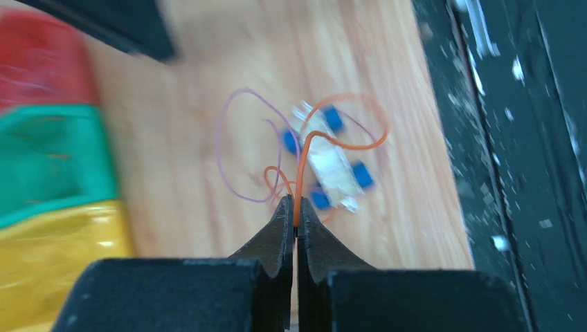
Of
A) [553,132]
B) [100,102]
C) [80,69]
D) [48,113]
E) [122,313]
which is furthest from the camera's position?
[100,102]

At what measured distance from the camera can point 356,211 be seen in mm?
316

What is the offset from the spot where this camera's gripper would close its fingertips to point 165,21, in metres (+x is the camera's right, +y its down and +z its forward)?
(-0.077, -0.103, 0.024)

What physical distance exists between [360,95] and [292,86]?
77 mm

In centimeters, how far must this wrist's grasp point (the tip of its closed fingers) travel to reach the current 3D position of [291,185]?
18.4

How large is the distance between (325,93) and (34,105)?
0.33m

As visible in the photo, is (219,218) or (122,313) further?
(219,218)

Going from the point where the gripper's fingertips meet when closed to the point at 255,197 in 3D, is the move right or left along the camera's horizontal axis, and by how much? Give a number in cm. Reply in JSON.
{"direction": "left", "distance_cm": 4.8}

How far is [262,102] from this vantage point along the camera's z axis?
1.134ft

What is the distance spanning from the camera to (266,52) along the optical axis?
34.6cm

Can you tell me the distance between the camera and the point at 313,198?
0.982 ft

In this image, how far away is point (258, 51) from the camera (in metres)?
0.35

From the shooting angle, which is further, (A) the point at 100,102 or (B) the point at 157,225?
(A) the point at 100,102

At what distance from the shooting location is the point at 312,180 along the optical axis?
32.8 cm

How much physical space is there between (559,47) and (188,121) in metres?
0.39

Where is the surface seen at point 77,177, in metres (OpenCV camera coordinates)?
(-0.300, 0.012, 0.402)

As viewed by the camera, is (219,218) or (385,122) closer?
(385,122)

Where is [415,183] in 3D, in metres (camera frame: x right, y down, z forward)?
(0.119, 0.015, 0.303)

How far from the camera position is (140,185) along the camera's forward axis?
382 millimetres

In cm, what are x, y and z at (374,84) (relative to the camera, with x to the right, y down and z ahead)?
(8.0, -8.9, 31.6)

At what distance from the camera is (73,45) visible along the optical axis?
14.68 inches

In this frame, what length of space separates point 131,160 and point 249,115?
0.17 m

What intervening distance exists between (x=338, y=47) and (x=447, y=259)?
247 millimetres

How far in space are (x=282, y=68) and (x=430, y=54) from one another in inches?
6.22

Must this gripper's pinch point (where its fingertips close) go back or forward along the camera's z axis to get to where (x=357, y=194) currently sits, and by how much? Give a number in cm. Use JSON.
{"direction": "forward", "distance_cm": 14.5}

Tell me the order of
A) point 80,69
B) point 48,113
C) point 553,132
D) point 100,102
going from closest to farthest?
point 553,132 → point 48,113 → point 80,69 → point 100,102

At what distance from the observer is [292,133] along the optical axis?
1.014ft
